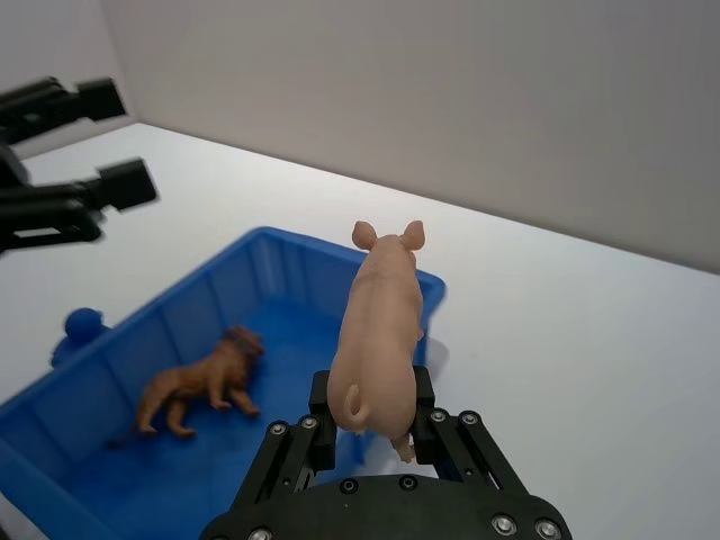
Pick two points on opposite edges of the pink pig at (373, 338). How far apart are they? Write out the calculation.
True size ≈ 2.8 cm
Edges: (340, 336), (416, 341)
Apparent size = sqrt((416 - 340)^2 + (341 - 336)^2) = 76 px
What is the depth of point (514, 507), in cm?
10.2
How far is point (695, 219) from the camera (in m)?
0.408
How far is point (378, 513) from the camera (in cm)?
10.2
